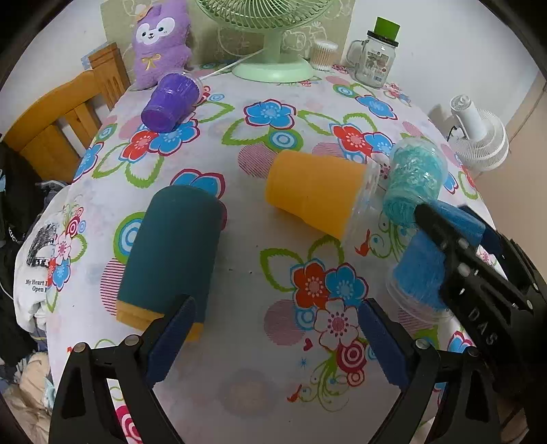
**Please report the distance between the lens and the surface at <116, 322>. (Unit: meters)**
Looks like 0.14 meters.

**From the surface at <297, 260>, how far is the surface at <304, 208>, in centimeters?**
My estimate is 5 centimeters.

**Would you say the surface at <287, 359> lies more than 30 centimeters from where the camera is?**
no

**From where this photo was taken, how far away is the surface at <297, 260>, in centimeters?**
About 18 centimeters.

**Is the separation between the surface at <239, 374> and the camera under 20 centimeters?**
yes

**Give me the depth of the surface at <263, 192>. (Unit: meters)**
About 0.21 meters.

